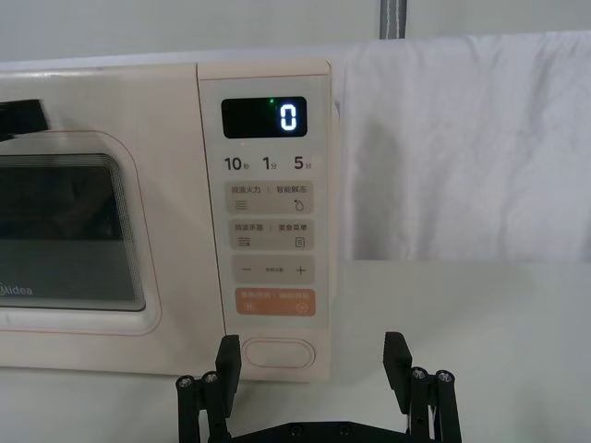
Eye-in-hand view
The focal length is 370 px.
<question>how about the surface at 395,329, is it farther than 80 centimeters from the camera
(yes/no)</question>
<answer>No.</answer>
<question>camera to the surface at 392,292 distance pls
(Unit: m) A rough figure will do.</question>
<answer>About 0.44 meters.</answer>
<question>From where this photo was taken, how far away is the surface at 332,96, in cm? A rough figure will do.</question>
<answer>About 22 centimeters.</answer>
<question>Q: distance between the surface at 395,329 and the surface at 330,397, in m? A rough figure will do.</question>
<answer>About 0.11 meters.</answer>
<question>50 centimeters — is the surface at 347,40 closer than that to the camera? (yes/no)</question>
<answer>No.</answer>
